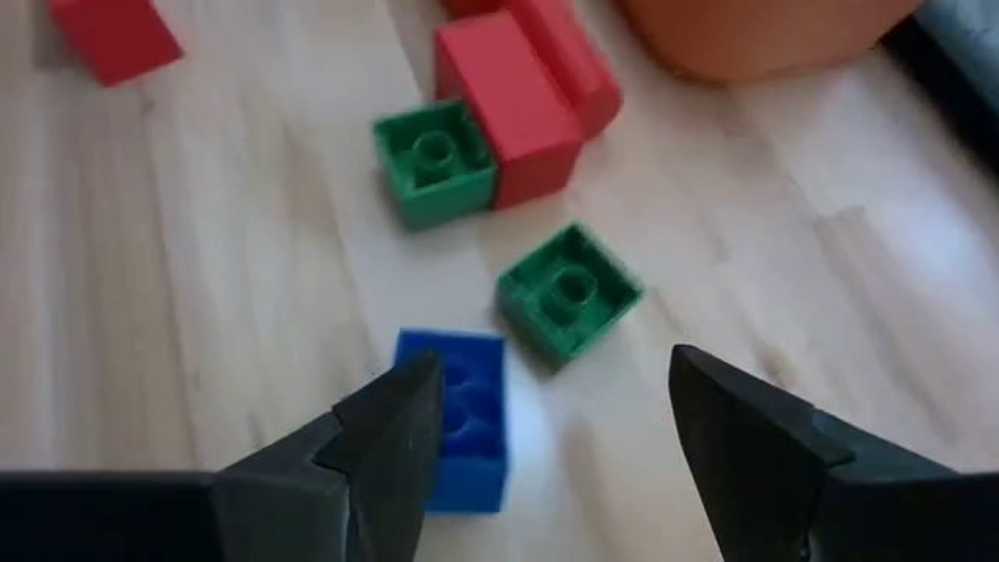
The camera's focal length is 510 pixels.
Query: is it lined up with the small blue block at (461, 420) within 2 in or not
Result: yes
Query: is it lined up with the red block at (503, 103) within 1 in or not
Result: no
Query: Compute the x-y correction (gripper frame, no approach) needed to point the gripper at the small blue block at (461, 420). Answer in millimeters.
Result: left: 23 mm, down: 22 mm
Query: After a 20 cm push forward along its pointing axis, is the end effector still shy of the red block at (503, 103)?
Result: no
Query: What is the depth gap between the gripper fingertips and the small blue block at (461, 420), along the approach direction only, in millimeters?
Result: 12 mm
